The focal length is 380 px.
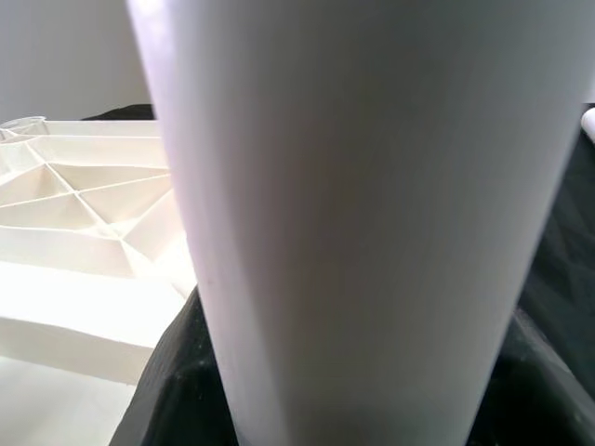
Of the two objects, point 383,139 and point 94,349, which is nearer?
point 383,139

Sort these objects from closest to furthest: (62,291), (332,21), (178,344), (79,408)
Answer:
(332,21) → (178,344) → (79,408) → (62,291)

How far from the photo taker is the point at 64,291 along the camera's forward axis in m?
0.21

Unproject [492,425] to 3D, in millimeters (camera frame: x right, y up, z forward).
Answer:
(32, -34, 62)

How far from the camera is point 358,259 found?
0.05m

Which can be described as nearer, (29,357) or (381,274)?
(381,274)

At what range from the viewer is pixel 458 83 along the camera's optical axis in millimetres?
41

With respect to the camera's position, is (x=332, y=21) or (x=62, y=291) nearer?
(x=332, y=21)

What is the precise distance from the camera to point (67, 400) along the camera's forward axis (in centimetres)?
15.6

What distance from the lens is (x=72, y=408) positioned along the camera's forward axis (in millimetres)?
153

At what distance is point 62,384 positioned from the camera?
16.3 centimetres

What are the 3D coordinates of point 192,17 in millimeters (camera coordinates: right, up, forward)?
(-12, 23, 43)

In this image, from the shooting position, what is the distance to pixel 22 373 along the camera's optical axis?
0.17 meters

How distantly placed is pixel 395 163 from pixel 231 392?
45 millimetres

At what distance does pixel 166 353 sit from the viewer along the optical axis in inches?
2.44

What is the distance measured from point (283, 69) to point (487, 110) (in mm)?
24

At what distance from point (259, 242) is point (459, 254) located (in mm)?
27

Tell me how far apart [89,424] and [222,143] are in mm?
152

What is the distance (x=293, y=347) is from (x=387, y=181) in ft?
0.10

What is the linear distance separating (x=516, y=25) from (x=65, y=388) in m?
0.20

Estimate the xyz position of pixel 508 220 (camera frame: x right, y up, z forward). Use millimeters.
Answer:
(30, 0, 53)

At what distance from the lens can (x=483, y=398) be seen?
0.06m

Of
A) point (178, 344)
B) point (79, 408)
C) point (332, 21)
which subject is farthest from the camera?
point (79, 408)
